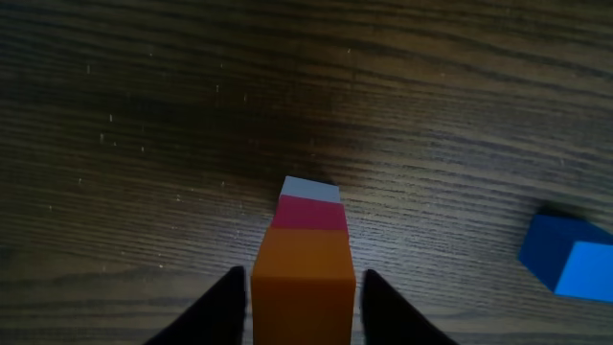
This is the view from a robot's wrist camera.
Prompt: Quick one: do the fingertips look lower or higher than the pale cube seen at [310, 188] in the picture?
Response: lower

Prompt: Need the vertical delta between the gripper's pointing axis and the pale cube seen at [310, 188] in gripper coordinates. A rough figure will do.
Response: up by 7mm

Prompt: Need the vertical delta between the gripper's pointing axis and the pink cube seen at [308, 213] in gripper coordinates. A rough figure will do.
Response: up by 12mm

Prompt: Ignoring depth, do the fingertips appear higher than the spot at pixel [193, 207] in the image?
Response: no

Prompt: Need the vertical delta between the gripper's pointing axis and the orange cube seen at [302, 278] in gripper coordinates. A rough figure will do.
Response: up by 18mm

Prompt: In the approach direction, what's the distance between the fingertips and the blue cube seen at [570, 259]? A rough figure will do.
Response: 34mm

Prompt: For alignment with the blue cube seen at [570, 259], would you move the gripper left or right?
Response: right

